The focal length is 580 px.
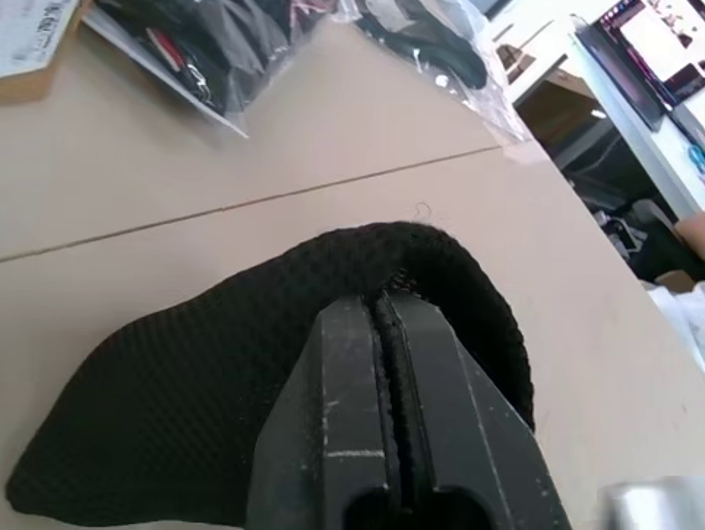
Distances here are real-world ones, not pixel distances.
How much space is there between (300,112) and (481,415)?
0.306m

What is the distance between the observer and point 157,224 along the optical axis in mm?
237

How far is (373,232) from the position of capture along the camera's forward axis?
98 millimetres

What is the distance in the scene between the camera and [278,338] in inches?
4.05

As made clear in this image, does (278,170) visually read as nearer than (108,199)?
No

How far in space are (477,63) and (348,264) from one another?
488 mm

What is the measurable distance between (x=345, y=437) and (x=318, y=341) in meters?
0.018

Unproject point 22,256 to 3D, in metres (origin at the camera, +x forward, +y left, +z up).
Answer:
(0.192, 0.114, 0.003)

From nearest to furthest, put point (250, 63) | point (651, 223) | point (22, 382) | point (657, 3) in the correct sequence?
point (22, 382), point (250, 63), point (651, 223), point (657, 3)

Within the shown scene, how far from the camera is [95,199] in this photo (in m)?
0.223

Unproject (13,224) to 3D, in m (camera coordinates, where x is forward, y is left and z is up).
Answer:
(0.195, 0.119, 0.014)

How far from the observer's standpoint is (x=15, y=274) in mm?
186

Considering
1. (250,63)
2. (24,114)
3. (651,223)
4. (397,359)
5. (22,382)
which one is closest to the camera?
(397,359)

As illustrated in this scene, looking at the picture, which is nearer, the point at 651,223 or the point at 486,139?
the point at 486,139

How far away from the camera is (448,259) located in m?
0.101

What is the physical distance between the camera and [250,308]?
0.107 m

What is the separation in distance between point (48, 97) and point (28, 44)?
0.037 meters

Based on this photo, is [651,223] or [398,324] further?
[651,223]

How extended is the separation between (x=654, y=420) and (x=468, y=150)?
0.829ft

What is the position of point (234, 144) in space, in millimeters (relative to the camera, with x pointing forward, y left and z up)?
(294, 61, 62)

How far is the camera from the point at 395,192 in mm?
370

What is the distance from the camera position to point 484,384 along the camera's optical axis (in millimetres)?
71
